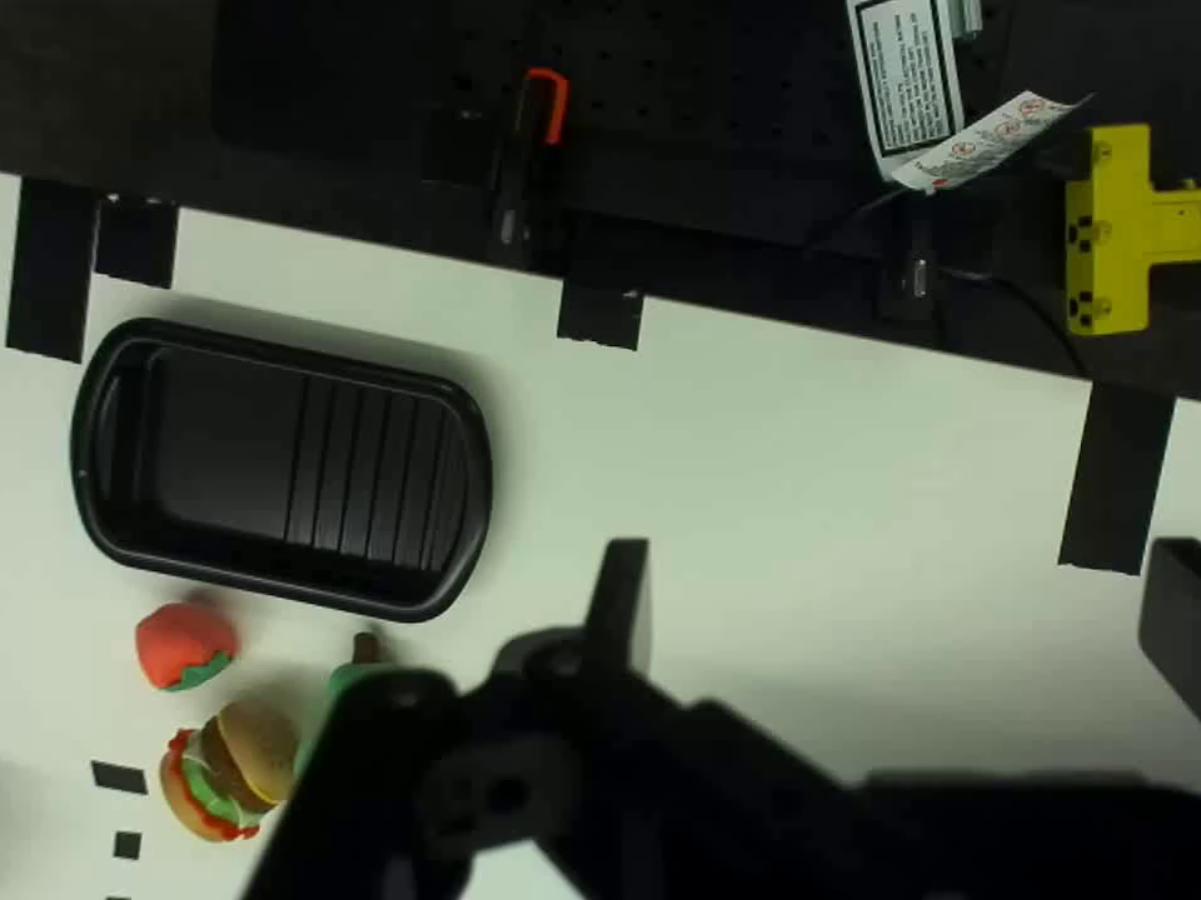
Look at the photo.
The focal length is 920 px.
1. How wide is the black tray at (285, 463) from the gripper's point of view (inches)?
Probably around 6.0 inches.
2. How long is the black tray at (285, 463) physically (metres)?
Around 0.256 metres long.
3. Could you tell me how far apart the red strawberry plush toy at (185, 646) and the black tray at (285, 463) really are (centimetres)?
Just about 12.3 centimetres.
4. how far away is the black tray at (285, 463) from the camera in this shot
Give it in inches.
That's 22.7 inches.
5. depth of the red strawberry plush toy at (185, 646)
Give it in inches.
Close to 21.8 inches.
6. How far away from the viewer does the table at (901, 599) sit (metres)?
Its depth is about 0.573 metres.
